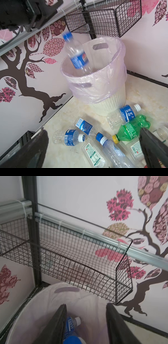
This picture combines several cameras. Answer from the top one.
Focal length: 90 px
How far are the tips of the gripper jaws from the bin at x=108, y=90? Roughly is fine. 23 cm.
